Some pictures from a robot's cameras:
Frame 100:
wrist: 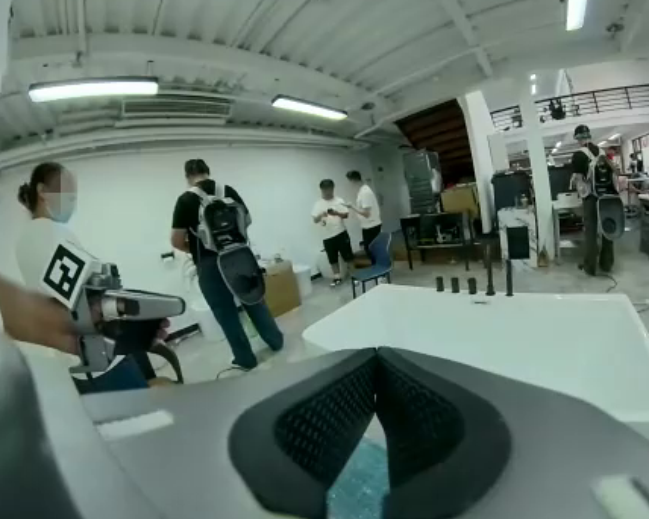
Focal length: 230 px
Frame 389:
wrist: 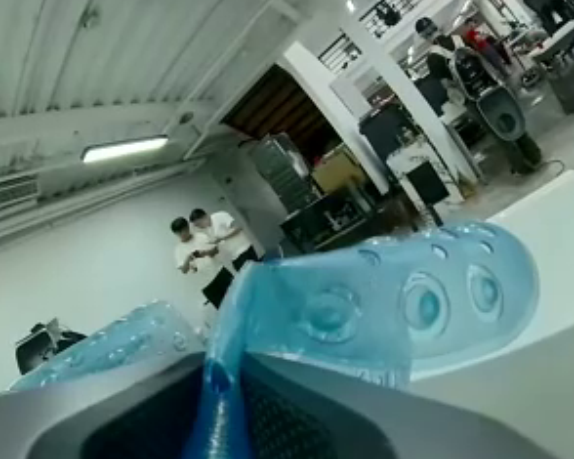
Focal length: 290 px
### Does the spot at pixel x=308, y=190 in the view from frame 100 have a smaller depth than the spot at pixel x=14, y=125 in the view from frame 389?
No.

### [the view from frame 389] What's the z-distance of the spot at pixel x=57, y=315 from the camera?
2.59 m.

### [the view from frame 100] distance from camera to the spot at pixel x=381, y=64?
2.15 m.

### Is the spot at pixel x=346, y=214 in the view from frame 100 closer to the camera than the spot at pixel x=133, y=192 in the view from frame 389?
Yes.

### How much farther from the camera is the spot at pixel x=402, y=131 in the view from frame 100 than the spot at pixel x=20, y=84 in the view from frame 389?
2.53 m.

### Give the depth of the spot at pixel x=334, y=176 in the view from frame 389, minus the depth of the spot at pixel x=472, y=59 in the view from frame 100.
1.81 m.

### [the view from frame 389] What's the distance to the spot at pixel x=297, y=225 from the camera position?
3.63 m.

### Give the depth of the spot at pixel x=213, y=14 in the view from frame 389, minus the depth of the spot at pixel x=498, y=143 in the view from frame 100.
-1.13 m.

